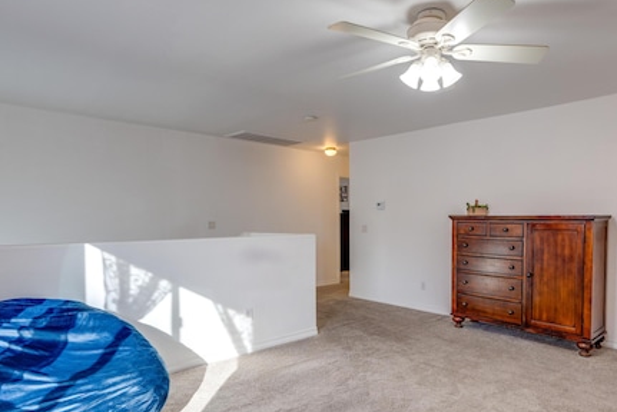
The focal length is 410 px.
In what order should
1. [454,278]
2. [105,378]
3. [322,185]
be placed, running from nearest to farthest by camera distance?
[105,378] → [454,278] → [322,185]

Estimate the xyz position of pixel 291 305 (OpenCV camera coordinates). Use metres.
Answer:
(-0.16, 1.08, 4.37)

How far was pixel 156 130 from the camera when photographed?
5.84 metres

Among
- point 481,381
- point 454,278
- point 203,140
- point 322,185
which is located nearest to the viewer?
point 481,381

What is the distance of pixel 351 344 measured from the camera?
4075 millimetres

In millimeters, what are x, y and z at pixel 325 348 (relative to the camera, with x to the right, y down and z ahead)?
(186, 1426, 3985)

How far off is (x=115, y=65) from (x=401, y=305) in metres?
4.41

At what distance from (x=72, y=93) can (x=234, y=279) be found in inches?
93.8

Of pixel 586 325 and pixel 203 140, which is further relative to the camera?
pixel 203 140

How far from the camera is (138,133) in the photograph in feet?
18.7

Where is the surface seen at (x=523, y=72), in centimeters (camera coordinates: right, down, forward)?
(177, -110, 319)

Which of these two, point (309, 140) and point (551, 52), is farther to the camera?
point (309, 140)

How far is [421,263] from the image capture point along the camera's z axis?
17.9 ft

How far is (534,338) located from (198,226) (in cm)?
465

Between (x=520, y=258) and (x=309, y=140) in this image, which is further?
(x=309, y=140)

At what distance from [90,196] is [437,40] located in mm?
4590

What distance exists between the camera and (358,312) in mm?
5417

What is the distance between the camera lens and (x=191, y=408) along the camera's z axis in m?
2.86

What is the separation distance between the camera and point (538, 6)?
2196mm

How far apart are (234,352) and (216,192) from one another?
296cm

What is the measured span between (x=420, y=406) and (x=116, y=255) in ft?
8.57

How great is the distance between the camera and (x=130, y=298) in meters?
3.49

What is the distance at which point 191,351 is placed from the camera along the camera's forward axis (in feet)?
12.1
